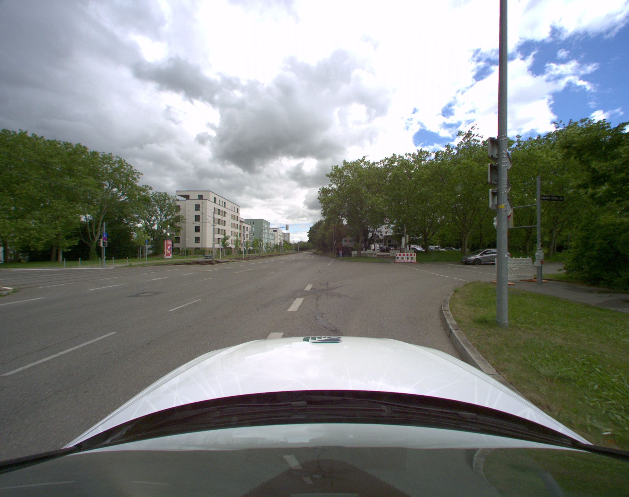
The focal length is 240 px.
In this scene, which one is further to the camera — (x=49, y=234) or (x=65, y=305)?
(x=49, y=234)

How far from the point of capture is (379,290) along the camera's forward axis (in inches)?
334

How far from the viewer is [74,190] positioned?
1399 inches

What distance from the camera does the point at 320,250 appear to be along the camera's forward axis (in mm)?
77752

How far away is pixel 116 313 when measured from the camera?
19.4 ft

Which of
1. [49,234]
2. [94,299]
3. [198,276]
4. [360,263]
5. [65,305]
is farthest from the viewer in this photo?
[49,234]

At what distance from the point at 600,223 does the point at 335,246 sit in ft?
122

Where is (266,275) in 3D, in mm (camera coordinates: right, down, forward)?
(-3258, 1696, 14510)

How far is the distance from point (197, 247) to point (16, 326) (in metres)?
63.2

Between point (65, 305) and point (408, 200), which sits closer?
point (65, 305)

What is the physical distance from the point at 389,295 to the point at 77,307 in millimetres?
9188

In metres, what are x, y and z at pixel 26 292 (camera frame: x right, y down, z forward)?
(-11.80, 1.82, 9.50)

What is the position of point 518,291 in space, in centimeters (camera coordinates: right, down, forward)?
(631, 137, 745)

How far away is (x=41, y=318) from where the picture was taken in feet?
18.3

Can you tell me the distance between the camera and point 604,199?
10132 millimetres

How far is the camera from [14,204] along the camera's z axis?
88.6ft

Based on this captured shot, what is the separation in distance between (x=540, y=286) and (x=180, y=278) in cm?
1718

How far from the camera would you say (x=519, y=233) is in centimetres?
4757

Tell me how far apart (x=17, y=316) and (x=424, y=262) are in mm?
27004

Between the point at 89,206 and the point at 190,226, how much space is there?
24.6m

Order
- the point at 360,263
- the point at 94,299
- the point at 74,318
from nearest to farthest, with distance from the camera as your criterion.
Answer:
the point at 74,318 < the point at 94,299 < the point at 360,263

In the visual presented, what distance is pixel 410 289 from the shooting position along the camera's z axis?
344 inches
